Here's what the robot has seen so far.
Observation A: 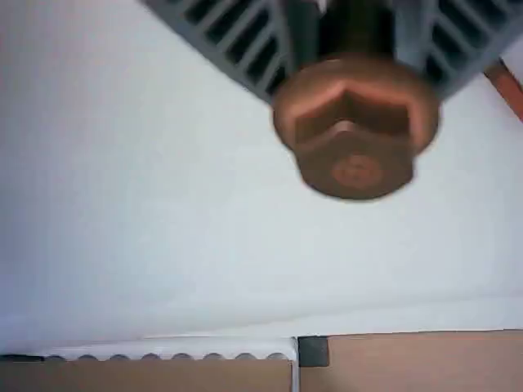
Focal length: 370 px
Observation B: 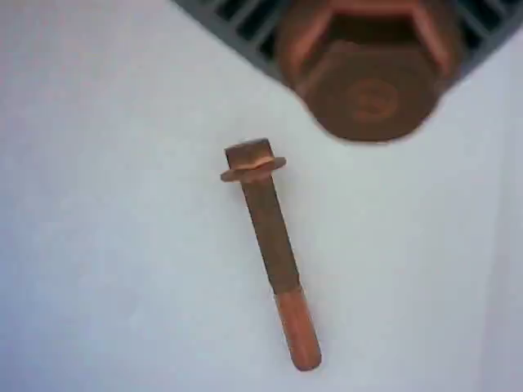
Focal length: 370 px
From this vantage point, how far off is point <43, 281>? 0.262 meters
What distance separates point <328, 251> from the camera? 0.248 meters
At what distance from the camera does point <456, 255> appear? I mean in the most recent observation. 0.240 meters
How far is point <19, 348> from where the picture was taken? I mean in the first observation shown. 0.302 meters
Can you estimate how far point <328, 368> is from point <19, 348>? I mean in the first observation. 0.252 meters
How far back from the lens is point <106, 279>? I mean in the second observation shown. 0.259 meters
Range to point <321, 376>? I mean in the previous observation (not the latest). 0.303 meters
